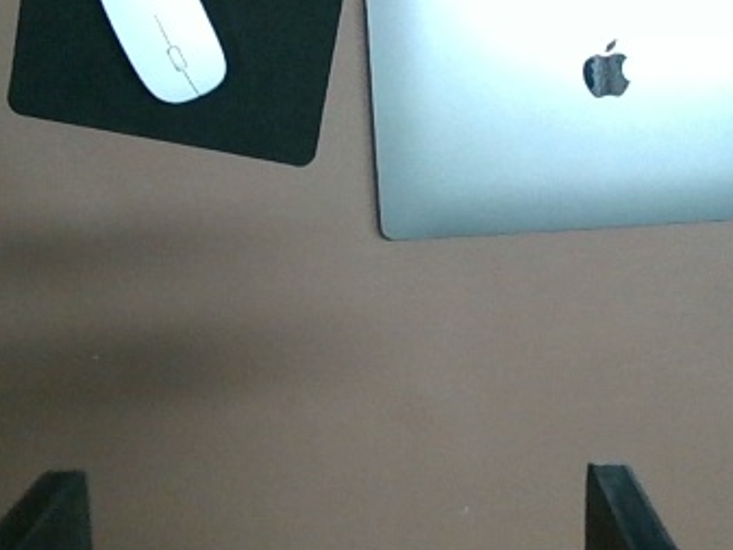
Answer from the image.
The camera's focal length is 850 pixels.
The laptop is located 17.0 inches from the end effector's fingertips.
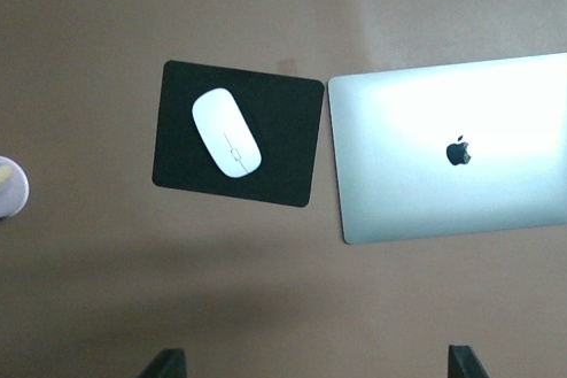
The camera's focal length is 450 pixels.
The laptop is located 16.9 inches from the end effector's fingertips.
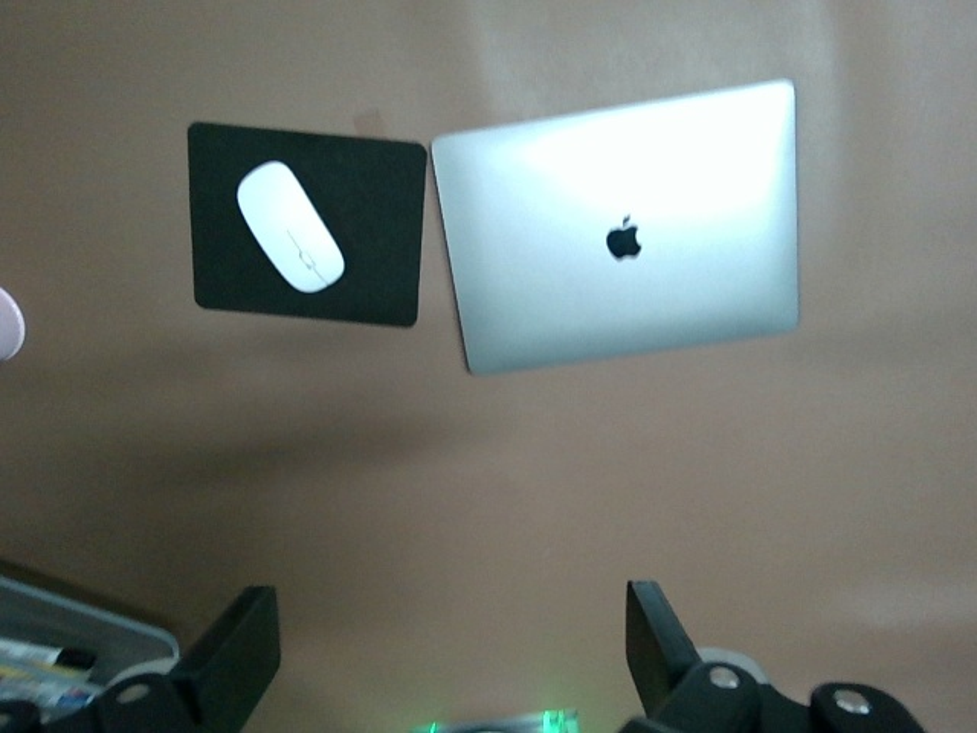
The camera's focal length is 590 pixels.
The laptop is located 16.3 inches from the end effector's fingertips.
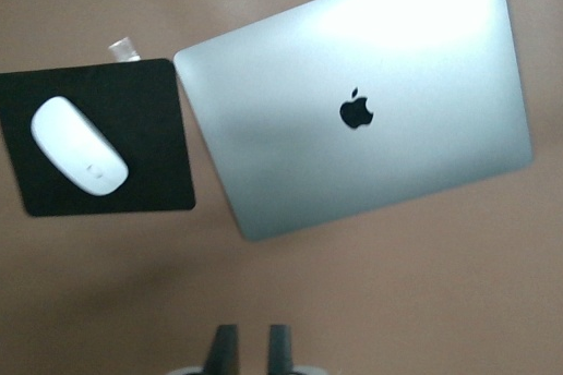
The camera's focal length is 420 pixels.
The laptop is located 11.7 inches from the end effector's fingertips.
